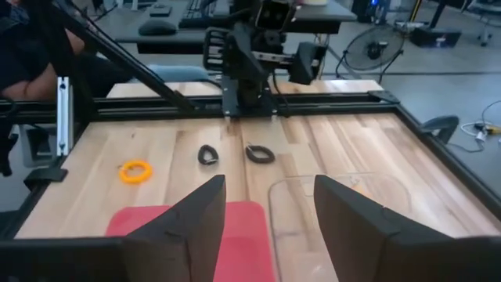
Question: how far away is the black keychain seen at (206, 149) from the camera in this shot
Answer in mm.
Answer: roughly 498 millimeters

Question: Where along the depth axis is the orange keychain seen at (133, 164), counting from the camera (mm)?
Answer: roughly 462 millimeters

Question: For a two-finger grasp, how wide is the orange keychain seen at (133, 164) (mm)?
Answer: roughly 57 millimeters

